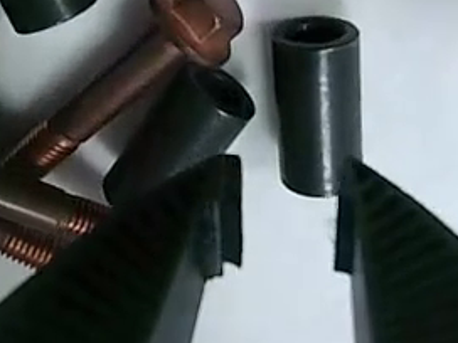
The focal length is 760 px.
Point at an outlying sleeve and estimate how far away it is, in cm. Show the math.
Location: (317, 105)
Endpoints: (315, 17), (315, 197)
Size in pixels = 197 − 17 = 180 px
Actual size ≈ 3.7 cm
Distance from the camera = focal length × actual size ÷ size in pixels = 760 × 3.7 ÷ 180 = 15.6 cm
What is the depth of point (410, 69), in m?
0.15
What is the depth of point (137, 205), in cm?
12.2
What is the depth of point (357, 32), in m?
0.14
